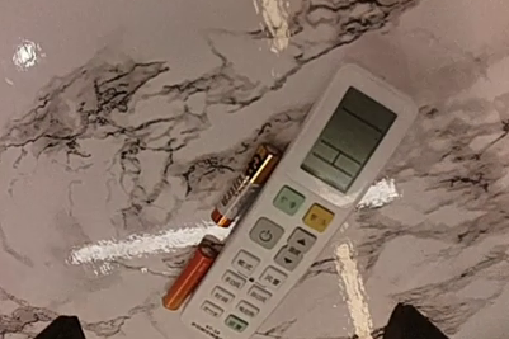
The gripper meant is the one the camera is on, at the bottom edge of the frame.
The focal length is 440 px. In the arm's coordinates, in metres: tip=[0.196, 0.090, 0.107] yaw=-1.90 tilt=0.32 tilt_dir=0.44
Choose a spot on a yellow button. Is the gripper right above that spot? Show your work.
Yellow button: pixel (319, 219)
Spot straight below the gripper: (278, 197)
Offset right in the picture ≈ 0.017 m
Offset up in the picture ≈ -0.008 m
Picture right, in the arm's axes = (cos(yaw), sin(yaw)) = (cos(-1.90), sin(-1.90)) = (-0.323, -0.946)
Picture up, in the arm's axes = (-sin(yaw), cos(yaw)) = (0.946, -0.323)
Move = offset right · picture right + offset up · picture up = 0.017 · (-0.323, -0.946) + (-0.008) · (0.946, -0.323) = (-0.013, -0.013) m
New position = tip + move = (0.196, 0.090) + (-0.013, -0.013) = (0.183, 0.077) m
Length of the move = √((-0.013)² + (-0.013)²) = 0.018 m
Lined up (within 0.02 m)? 0.018 < 0.02, so yes
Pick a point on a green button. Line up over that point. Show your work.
Green button: pixel (288, 199)
Spot straight below the gripper: (278, 197)
Offset right in the picture ≈ 0.003 m
Offset up in the picture ≈ -0.001 m
Picture right, in the arm's axes = (cos(yaw), sin(yaw)) = (cos(-1.90), sin(-1.90)) = (-0.323, -0.946)
Picture up, in the arm's axes = (-sin(yaw), cos(yaw)) = (0.946, -0.323)
Move = offset right · picture right + offset up · picture up = 0.003 · (-0.323, -0.946) + (-0.001) · (0.946, -0.323) = (-0.002, -0.003) m
New position = tip + move = (0.196, 0.090) + (-0.002, -0.003) = (0.194, 0.087) m
Length of the move = √((-0.002)² + (-0.003)²) = 0.004 m
Lined up before the move (within 0.02 m)? 0.004 < 0.02, so yes
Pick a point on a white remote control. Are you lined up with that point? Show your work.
White remote control: pixel (361, 118)
Spot straight below the gripper: (278, 197)
Offset right in the picture ≈ 0.030 m
Offset up in the picture ≈ 0.033 m
Picture right, in the arm's axes = (cos(yaw), sin(yaw)) = (cos(-1.90), sin(-1.90)) = (-0.323, -0.946)
Picture up, in the arm's axes = (-sin(yaw), cos(yaw)) = (0.946, -0.323)
Move = offset right · picture right + offset up · picture up = 0.030 · (-0.323, -0.946) + 0.033 · (0.946, -0.323) = (0.022, -0.039) m
New position = tip + move = (0.196, 0.090) + (0.022, -0.039) = (0.218, 0.051) m
Length of the move = √(0.022² + (-0.039)²) = 0.045 m
Lined up (within 0.02 m)? 0.045 ≥ 0.02, so no
